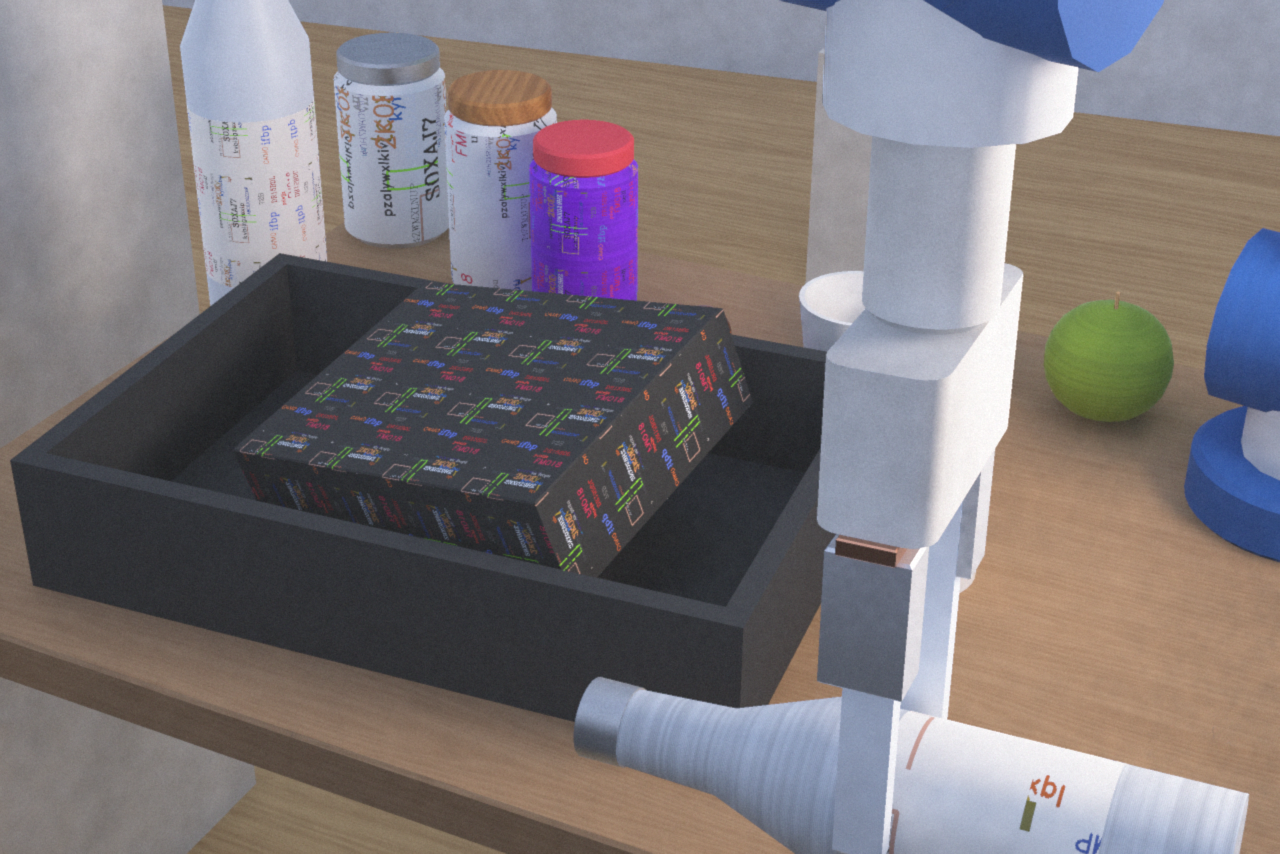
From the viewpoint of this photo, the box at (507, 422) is 0.93 m away.
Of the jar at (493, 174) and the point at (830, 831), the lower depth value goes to the point at (830, 831).
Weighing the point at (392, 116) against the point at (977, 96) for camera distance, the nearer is the point at (977, 96).
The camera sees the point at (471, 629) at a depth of 0.89 m.
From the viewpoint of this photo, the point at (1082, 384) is 1.10 m away.
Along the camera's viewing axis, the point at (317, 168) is 1.19 m out.
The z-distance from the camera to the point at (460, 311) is 1.04 m.
